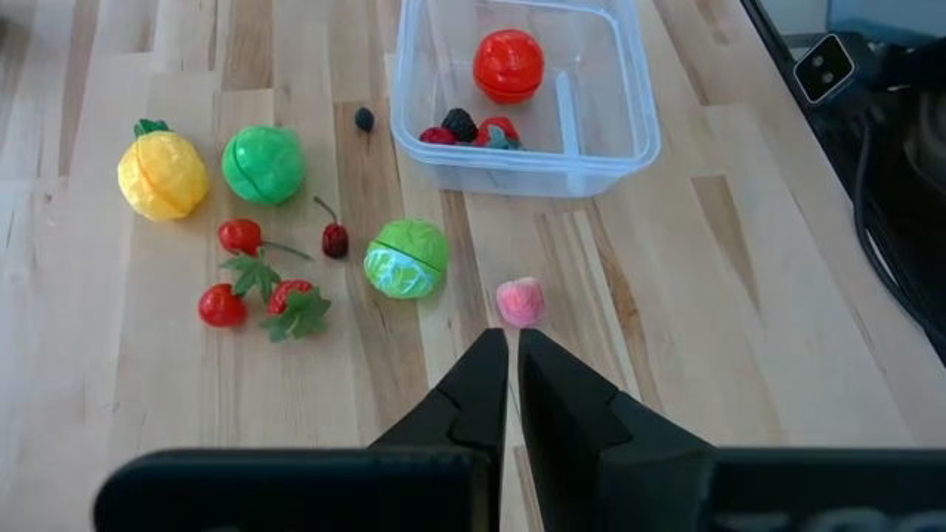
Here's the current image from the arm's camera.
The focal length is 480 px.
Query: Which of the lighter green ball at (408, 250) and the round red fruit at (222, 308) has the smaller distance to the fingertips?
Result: lighter green ball
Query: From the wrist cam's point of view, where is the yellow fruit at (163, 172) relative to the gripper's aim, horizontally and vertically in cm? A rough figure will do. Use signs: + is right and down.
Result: [-20, -1]
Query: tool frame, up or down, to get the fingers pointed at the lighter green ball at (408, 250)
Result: down
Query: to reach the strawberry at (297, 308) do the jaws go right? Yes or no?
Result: no
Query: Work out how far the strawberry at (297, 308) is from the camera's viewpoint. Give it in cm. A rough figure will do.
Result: 28
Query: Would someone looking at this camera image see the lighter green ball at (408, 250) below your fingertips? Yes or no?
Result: no
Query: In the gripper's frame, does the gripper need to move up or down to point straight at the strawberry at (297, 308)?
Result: down
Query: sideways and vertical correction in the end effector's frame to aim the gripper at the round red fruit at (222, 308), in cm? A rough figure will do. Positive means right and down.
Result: [-16, 6]
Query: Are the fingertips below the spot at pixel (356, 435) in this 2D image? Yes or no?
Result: no
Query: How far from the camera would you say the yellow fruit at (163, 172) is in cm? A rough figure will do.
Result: 29
